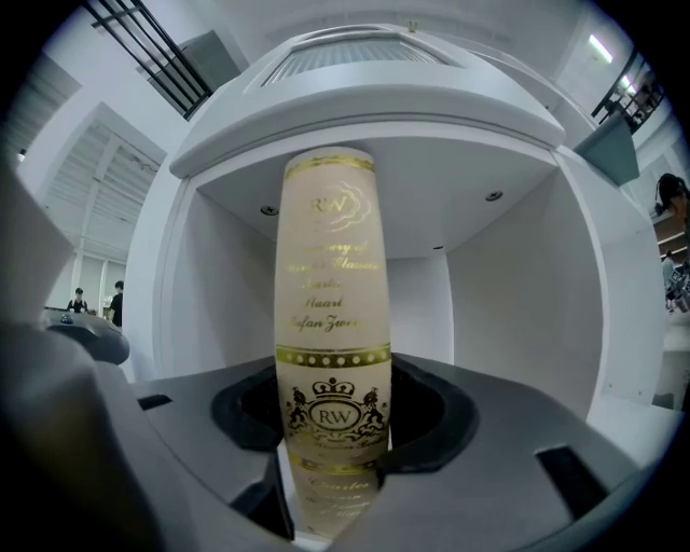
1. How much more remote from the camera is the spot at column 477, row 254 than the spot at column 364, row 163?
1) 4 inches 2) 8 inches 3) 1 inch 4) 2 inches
1
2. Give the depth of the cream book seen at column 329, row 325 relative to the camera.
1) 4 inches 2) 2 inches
2
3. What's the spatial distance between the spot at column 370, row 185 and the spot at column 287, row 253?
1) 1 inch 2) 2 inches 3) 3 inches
2
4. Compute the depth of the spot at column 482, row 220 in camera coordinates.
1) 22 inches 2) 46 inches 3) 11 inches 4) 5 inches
4
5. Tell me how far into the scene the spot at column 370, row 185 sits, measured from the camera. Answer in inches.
3 inches
